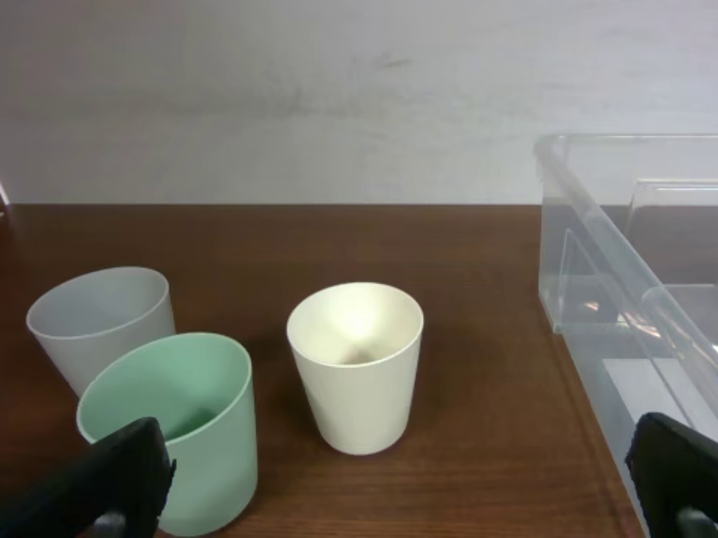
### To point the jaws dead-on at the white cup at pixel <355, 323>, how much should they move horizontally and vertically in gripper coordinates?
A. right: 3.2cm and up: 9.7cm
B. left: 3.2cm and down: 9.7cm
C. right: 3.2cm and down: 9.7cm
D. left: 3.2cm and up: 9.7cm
B

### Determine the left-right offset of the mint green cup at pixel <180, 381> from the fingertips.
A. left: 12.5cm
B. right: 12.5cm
A

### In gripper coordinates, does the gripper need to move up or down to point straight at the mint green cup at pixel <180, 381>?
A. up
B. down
B

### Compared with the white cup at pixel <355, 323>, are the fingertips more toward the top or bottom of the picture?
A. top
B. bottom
B

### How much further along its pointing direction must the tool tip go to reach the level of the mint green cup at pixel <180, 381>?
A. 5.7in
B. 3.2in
A

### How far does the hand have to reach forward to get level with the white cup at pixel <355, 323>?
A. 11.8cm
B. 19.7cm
B

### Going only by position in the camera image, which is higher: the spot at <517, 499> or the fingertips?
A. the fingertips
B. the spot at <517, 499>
A

